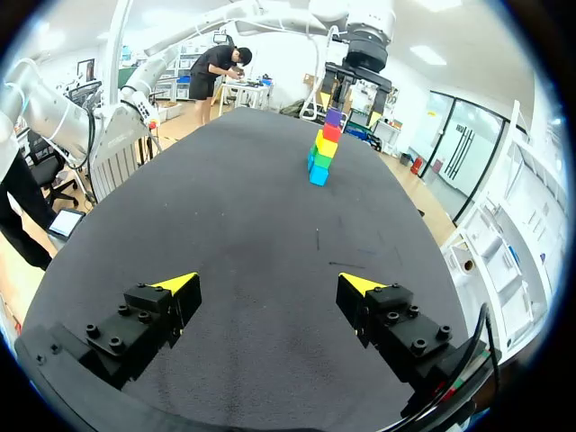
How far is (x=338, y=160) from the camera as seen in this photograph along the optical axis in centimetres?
52.2

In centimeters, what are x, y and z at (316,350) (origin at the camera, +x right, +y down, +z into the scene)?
(3.9, 13.8, 14.6)

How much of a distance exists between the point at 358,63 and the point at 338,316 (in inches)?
15.16

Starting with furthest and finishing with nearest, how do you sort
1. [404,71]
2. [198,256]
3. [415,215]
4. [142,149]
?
[404,71] > [142,149] > [415,215] > [198,256]

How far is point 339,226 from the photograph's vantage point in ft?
0.982

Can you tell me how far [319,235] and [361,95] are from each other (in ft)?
14.502

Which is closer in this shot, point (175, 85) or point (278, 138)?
point (278, 138)

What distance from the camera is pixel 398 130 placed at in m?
3.508

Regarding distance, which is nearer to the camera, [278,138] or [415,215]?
[415,215]

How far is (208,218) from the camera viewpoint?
249 mm

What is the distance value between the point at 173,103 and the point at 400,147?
17.431 ft

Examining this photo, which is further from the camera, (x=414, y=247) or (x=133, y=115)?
(x=133, y=115)

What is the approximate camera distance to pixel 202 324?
14.5cm

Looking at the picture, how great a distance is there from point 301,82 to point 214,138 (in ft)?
13.642

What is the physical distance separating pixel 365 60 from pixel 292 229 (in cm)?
30.5

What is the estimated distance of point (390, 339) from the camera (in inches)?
1.77

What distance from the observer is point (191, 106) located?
366.3 centimetres

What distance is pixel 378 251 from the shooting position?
0.892 ft

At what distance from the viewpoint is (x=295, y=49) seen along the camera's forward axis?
310.2 centimetres

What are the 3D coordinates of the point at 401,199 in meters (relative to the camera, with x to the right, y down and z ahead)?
(0.347, -0.030, 0.444)

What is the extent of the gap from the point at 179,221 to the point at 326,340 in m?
0.227

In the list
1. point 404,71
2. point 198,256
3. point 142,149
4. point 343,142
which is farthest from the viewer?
point 404,71

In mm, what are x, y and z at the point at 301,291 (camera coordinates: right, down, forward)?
(27, 90, 198)
